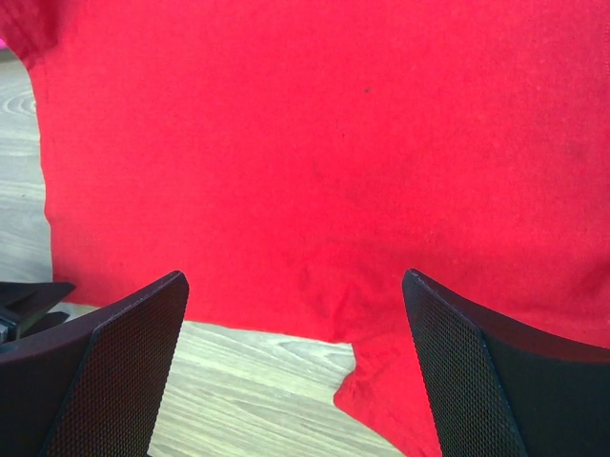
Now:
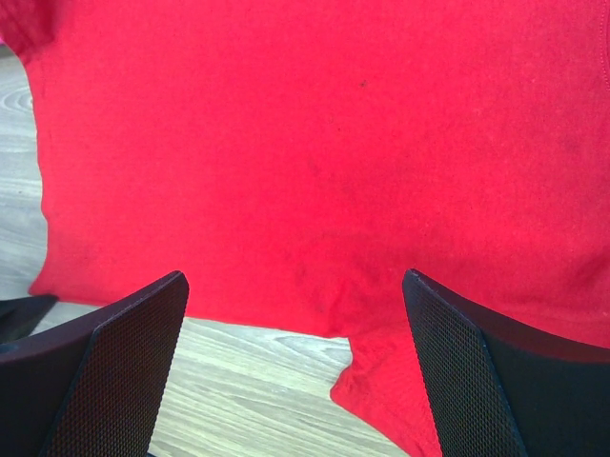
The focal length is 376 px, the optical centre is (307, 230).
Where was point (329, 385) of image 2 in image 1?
[332, 390]
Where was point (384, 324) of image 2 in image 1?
[388, 330]
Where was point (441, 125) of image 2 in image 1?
[446, 131]
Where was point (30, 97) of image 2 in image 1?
[33, 101]
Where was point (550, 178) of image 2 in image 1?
[555, 185]
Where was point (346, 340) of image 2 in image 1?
[349, 345]
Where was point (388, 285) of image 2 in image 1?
[392, 291]
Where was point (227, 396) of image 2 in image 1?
[230, 400]
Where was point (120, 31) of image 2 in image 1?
[124, 36]
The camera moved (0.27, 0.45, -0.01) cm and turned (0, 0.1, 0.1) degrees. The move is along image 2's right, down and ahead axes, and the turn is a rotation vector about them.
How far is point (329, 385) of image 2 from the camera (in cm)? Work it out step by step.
Same point in image 1: (332, 390)
Lens distortion: small
With the camera's turn undone = (332, 390) rotated by (0, -0.1, -0.1) degrees = (332, 390)
Shift in y = 390 - 385 = 5 px, too small to triangulate
Estimated depth ≈ 32.3 cm
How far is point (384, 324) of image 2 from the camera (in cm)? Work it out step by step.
Same point in image 1: (388, 330)
Lens distortion: small
With the camera's turn undone = (388, 330) rotated by (0, -0.1, -0.1) degrees = (387, 330)
Shift in y = 330 - 324 = 6 px, too small to triangulate
Estimated depth ≈ 29.3 cm
